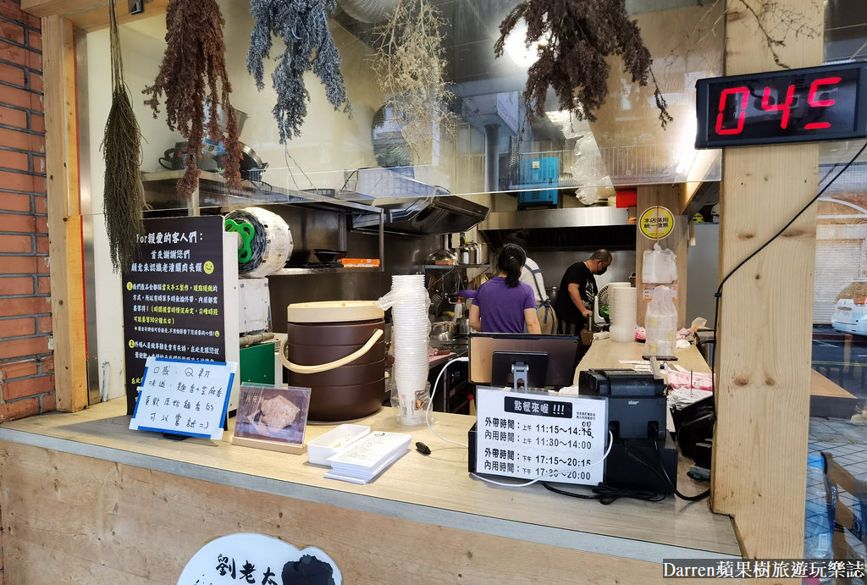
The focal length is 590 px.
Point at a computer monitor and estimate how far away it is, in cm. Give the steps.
Pixel: (524, 344)
Edges: (469, 353), (577, 356)
Size in pixels = √((577 − 469)² + (356 − 353)²) = 108 px
Real size ≈ 27.8 cm
Depth = focal length × real size / size in pixels = 590 × 27.8 / 108 = 151.9 cm
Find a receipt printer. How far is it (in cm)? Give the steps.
Pixel: (628, 401)
Edges: (586, 370), (664, 428)
Size in pixels = √((664 − 586)² + (428 − 370)²) = 97 px
Real size ≈ 20.1 cm
Depth = focal length × real size / size in pixels = 590 × 20.1 / 97 = 122.3 cm
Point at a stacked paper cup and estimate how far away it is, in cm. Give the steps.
Pixel: (410, 344)
Edges: (406, 277), (413, 424)
Size in pixels = √((413 − 406)² + (424 − 277)²) = 147 px
Real size ≈ 41.0 cm
Depth = focal length × real size / size in pixels = 590 × 41.0 / 147 = 164.6 cm
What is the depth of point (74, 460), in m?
1.61
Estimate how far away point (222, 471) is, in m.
1.38
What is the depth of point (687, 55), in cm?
127.2
